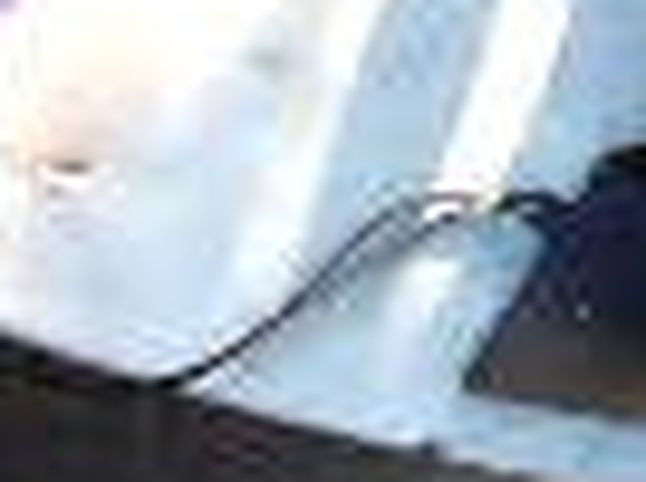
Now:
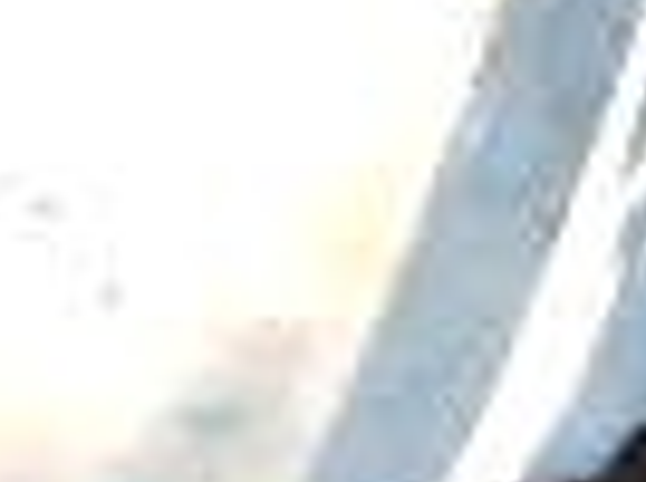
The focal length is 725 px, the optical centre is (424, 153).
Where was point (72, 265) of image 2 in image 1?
out of view
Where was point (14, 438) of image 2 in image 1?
[139, 57]
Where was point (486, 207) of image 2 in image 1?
out of view
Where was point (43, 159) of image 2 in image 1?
out of view
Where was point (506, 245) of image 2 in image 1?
out of view
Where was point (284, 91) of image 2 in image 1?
out of view
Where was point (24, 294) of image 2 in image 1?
out of view
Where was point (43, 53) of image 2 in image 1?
out of view
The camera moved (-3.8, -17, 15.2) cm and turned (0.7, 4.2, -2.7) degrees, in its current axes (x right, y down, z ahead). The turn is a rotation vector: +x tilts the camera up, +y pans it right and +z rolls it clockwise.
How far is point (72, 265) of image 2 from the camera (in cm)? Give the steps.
In image 1: out of view, so can't triangulate
Estimated depth ≈ 23.7 cm
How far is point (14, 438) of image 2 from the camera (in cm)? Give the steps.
In image 1: (139, 57)
Lens distortion: too large to triangulate
Estimated depth ≈ 24.6 cm
